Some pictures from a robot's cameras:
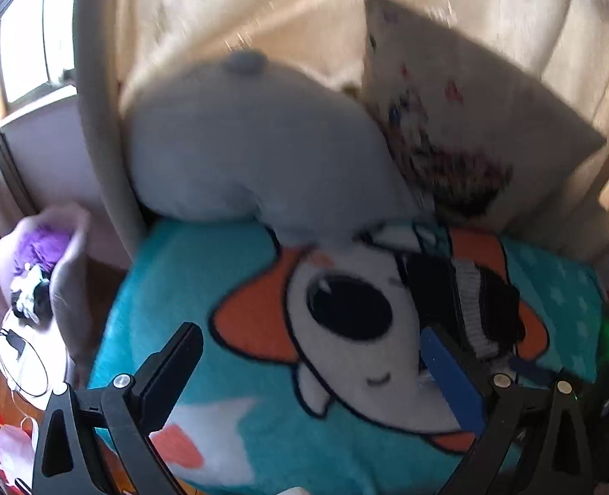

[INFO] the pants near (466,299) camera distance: 254 mm
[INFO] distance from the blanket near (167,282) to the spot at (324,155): 235 mm
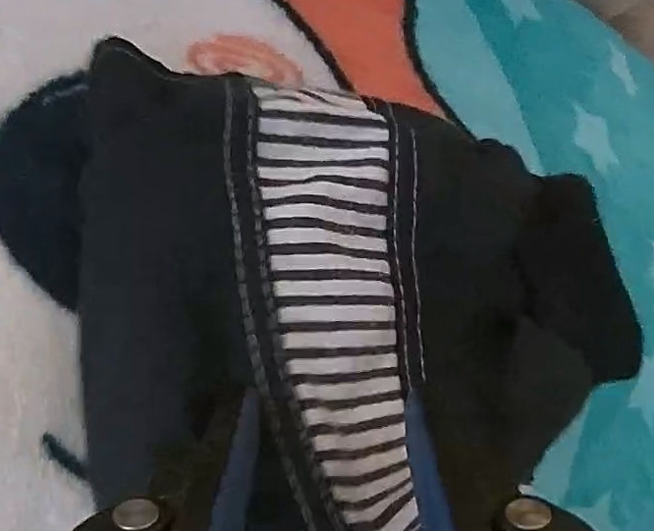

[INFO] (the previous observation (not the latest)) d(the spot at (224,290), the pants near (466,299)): 284 mm
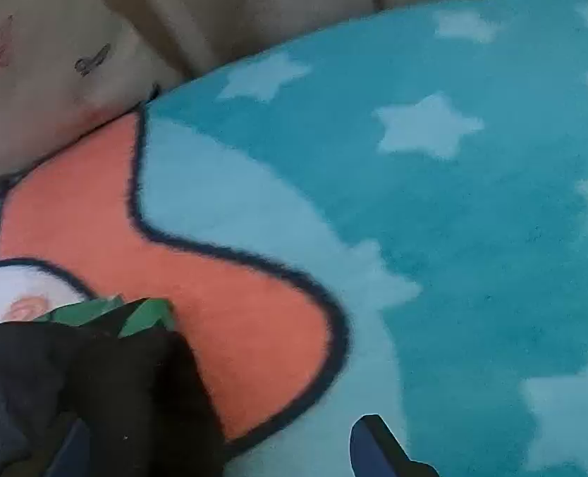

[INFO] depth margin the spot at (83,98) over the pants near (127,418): 137 mm
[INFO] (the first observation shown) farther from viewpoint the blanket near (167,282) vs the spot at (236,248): the spot at (236,248)
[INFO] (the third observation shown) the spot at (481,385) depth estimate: 146 mm
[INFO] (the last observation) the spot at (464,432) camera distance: 139 mm
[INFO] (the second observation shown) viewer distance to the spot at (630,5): 448 mm
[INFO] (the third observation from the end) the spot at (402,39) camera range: 180 mm
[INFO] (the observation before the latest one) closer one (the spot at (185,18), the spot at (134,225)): the spot at (134,225)
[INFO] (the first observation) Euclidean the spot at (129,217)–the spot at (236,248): 172 mm
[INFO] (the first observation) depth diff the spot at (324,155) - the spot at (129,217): -47 mm
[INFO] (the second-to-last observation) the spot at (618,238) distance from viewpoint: 359 mm
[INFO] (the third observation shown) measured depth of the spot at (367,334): 170 mm
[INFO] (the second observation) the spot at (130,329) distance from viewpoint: 149 mm
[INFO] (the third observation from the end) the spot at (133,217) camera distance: 315 mm
